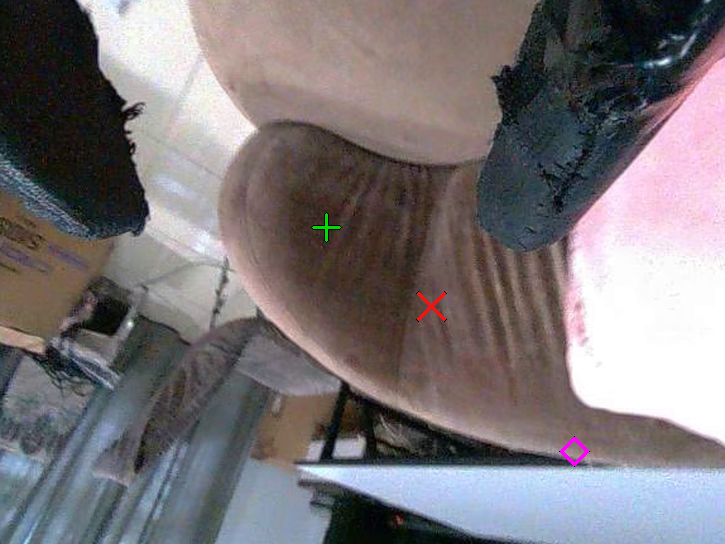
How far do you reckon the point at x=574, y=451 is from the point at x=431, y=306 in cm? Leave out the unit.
24.8
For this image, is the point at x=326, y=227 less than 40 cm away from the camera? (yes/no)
No
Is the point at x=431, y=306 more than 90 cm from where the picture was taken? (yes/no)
No
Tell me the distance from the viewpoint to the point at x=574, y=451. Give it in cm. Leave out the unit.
63.5
